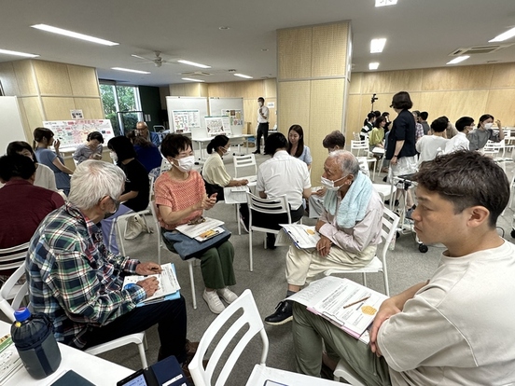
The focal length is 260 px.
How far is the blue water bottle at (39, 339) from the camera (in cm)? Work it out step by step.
Opposite edges: (20, 308), (50, 375)
Real size ≈ 22.1 cm
Size in pixels = √((50 − 20)² + (375 − 308)²) = 73 px
Depth = focal length × real size / size in pixels = 260 × 22.1 / 73 = 78.7 cm
